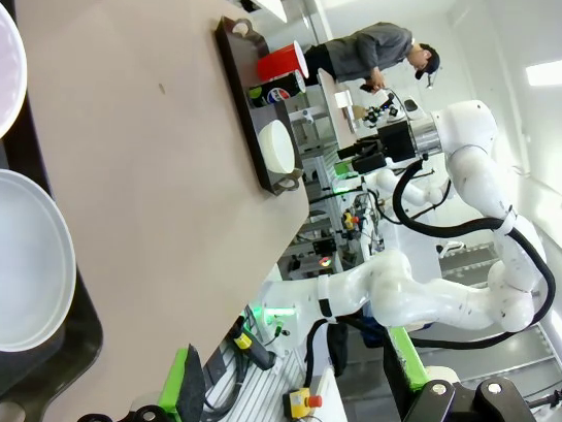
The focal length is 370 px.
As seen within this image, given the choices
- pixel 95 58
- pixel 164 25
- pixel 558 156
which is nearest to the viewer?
pixel 95 58

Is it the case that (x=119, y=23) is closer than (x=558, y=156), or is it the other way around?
(x=119, y=23)

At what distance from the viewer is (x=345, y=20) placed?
3686 mm

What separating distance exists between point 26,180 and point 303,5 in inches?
149.26

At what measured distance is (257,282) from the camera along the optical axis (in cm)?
68.1

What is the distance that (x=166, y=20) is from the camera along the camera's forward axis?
54.4 cm

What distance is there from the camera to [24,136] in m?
0.251

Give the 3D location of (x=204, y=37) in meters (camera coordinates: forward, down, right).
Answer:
(0.676, -0.343, -0.149)

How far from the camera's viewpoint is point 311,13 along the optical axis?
3.408 metres

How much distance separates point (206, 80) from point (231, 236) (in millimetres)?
290

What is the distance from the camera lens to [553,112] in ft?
8.666

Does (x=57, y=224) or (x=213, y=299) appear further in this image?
(x=213, y=299)

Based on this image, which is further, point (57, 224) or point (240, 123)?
point (240, 123)

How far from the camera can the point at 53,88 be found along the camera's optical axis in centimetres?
32.0

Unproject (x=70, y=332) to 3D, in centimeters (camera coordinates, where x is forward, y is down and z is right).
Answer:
(28.1, 10.8, -18.4)

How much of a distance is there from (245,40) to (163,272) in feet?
2.072

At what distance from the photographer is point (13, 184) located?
0.230 meters

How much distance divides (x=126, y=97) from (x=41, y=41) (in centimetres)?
13.9

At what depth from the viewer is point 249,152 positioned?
0.771 metres

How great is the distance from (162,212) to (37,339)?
267 mm

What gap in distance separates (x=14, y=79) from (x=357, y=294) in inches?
34.91

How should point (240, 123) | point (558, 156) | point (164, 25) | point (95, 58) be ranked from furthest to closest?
1. point (558, 156)
2. point (240, 123)
3. point (164, 25)
4. point (95, 58)

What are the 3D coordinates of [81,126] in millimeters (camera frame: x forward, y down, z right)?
(353, -90, -212)
